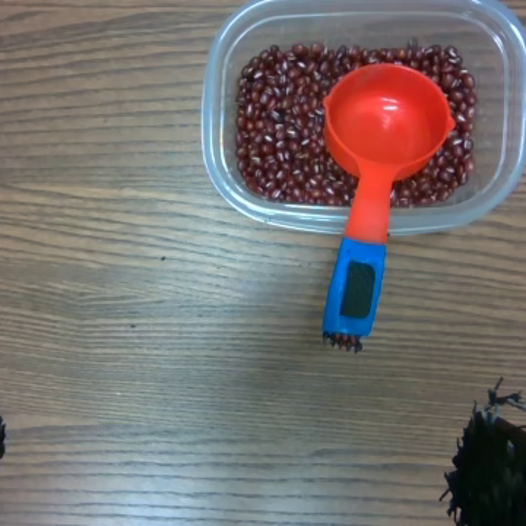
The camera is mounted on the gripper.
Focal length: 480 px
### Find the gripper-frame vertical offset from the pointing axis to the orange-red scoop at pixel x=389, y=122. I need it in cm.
It's 3.1 centimetres up.

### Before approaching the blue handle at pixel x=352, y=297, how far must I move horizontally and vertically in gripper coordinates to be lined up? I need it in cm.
Go 5.4 centimetres to the right and 3.6 centimetres down.

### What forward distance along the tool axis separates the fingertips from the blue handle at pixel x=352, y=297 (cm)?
12.2 centimetres along the approach axis.

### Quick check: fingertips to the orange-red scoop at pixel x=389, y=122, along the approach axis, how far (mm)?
Something like 208 millimetres.

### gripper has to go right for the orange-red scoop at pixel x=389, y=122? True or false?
true

